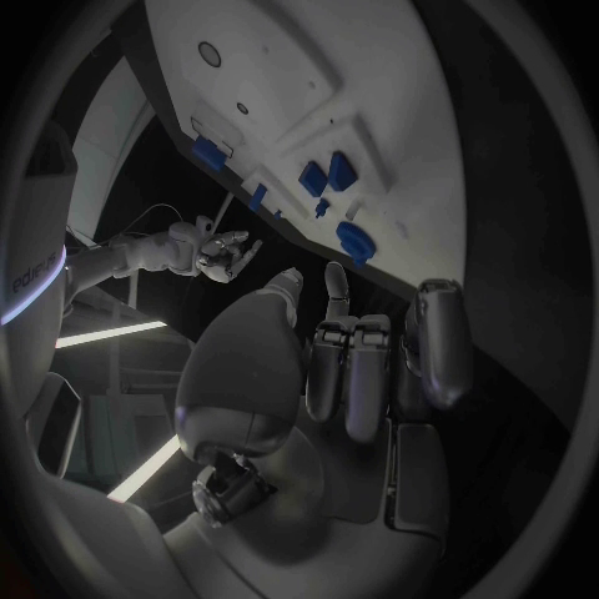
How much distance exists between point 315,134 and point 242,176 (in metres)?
0.272

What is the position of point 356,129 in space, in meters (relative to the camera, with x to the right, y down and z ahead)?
(0.032, -0.081, 0.077)

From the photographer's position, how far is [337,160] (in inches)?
3.99

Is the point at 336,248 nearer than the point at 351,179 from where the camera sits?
No

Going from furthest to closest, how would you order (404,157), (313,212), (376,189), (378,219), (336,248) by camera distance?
(336,248)
(313,212)
(378,219)
(376,189)
(404,157)

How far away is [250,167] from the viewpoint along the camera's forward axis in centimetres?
24.6

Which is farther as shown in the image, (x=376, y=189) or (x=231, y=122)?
(x=231, y=122)

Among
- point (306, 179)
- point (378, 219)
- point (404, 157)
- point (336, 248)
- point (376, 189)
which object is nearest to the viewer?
point (404, 157)

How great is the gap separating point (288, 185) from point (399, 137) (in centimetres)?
18.4

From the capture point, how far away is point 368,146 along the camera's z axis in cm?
8.4

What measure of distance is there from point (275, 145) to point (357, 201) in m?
0.101

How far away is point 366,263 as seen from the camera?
309 mm

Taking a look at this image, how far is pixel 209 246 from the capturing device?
0.355 meters

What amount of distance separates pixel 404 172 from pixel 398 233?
71 millimetres

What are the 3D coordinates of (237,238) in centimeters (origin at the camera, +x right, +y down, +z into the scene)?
(-14.3, -10.9, 34.7)

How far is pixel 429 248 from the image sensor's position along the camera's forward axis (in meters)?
0.127

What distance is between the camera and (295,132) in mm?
119

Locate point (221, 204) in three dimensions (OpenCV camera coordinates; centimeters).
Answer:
(-58.6, -55.9, 106.0)

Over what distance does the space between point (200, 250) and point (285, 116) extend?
35.7cm

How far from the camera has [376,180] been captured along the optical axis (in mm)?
100

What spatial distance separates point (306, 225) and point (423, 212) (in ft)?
0.871

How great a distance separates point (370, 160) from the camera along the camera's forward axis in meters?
0.089

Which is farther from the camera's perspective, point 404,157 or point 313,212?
point 313,212
